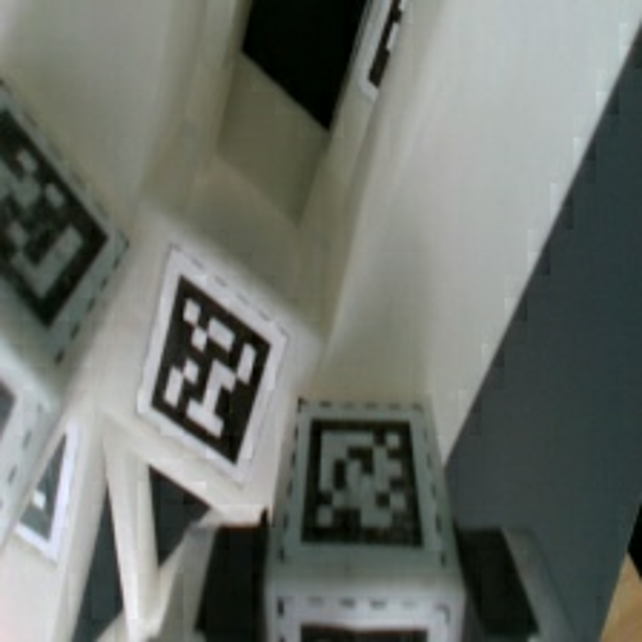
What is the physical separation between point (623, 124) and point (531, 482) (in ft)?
0.347

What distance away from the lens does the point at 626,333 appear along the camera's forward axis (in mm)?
214

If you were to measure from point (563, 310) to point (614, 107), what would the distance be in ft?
0.175

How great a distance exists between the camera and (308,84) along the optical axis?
0.176m

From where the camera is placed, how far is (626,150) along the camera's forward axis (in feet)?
0.626

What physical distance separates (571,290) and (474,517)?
82mm

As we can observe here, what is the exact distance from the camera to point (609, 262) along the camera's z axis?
20.4 cm

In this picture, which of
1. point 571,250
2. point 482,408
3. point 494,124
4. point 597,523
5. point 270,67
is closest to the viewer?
point 494,124

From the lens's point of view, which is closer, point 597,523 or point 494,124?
point 494,124

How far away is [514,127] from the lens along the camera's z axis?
0.314 feet

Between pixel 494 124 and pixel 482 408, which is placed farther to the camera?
pixel 482 408

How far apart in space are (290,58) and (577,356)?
15.5 cm

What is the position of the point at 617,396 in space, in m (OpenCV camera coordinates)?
(0.144, 0.022, 0.224)

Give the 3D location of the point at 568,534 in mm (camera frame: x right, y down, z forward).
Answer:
(132, 67, 246)

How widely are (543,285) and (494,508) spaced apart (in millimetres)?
73

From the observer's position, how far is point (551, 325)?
211mm

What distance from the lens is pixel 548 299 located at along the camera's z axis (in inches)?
8.17

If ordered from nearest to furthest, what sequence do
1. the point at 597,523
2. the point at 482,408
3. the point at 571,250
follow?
the point at 571,250 < the point at 482,408 < the point at 597,523

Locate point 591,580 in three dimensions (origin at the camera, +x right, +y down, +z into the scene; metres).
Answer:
(0.151, 0.084, 0.257)

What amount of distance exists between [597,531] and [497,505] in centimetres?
5.9

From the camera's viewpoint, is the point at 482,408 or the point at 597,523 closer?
the point at 482,408

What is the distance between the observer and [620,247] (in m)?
0.203

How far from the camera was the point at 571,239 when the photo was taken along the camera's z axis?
0.200m
